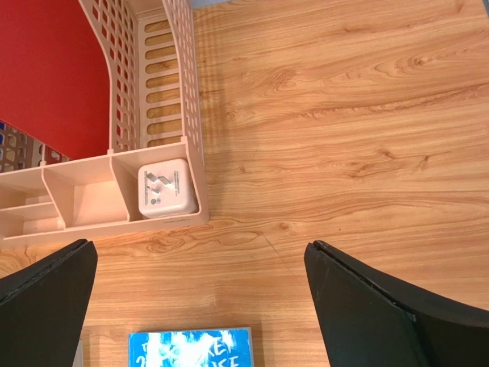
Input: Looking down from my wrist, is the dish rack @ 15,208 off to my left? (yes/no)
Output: yes
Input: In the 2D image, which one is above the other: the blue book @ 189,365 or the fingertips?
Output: the fingertips
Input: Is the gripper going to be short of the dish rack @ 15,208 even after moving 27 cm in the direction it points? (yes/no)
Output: no
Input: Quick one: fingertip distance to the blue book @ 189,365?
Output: 26 cm
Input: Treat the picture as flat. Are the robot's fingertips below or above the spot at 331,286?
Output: above
